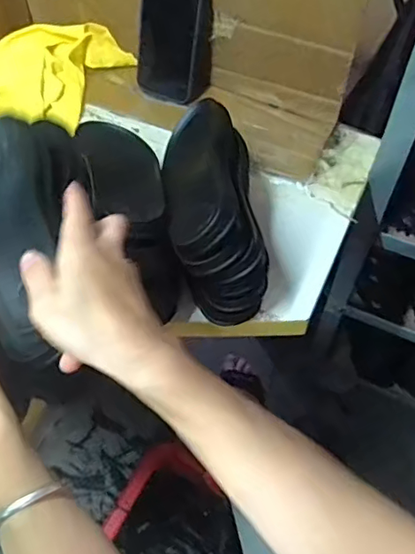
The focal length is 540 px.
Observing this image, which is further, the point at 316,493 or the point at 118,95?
the point at 118,95

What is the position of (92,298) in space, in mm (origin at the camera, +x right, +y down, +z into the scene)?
(-70, 12, 329)

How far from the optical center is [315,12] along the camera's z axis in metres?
0.574

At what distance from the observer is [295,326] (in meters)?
0.542

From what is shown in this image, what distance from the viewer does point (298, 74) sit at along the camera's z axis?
0.644m

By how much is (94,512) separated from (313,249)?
906 mm

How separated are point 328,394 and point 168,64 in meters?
0.822

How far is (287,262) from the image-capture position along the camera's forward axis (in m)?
0.582

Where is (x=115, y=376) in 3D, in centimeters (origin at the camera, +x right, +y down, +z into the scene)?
(-5.5, 5.8, 32.4)

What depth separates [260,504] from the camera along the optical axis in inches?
13.63

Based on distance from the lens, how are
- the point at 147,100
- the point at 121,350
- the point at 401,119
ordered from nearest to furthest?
the point at 121,350, the point at 401,119, the point at 147,100

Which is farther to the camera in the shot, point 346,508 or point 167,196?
point 167,196

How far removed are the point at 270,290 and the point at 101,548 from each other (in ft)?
0.976

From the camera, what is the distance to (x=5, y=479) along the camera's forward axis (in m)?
0.350

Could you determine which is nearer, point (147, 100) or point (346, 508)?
point (346, 508)

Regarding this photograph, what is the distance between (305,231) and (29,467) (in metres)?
0.371

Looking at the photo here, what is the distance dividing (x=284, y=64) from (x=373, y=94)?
15.8 cm

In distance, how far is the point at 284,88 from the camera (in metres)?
0.660

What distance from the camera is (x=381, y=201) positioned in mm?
648

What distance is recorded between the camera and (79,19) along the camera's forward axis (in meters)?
0.737

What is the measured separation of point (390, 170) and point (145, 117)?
1.053 feet

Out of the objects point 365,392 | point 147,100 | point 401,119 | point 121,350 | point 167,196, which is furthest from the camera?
point 365,392

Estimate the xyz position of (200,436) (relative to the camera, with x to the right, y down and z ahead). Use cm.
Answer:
(-0.4, 9.5, 33.5)
